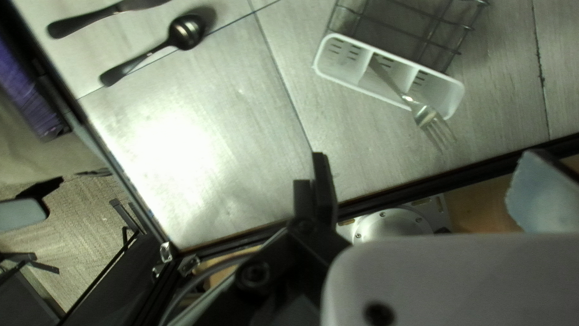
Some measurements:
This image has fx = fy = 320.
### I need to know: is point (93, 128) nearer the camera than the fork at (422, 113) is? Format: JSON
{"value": false}

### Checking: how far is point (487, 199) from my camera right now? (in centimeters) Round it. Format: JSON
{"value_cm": 49}

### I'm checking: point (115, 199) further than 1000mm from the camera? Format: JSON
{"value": true}

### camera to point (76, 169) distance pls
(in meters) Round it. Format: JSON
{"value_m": 0.86}

